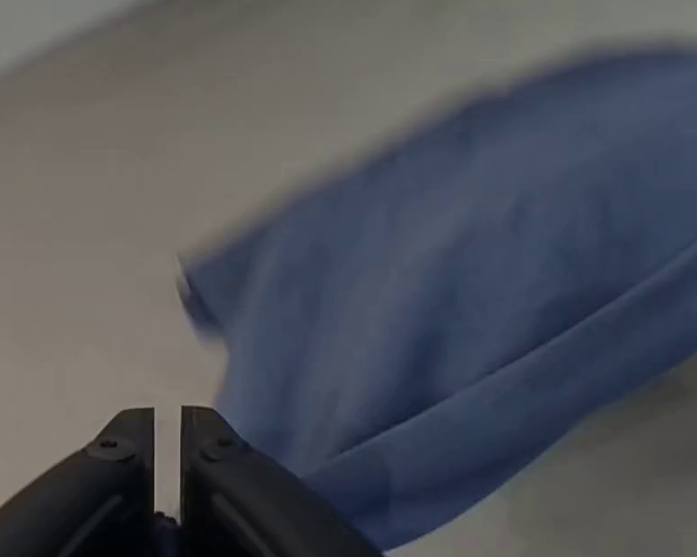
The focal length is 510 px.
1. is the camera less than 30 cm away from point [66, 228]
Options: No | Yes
No
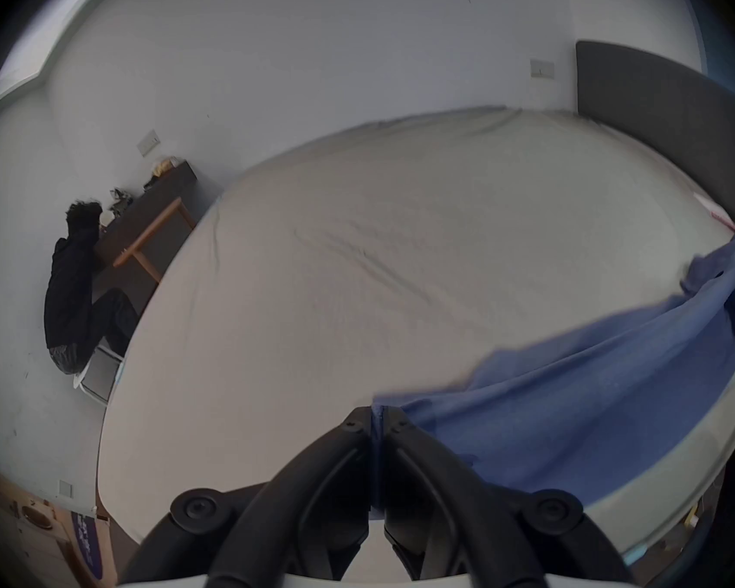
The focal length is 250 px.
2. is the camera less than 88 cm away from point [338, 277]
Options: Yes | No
Yes
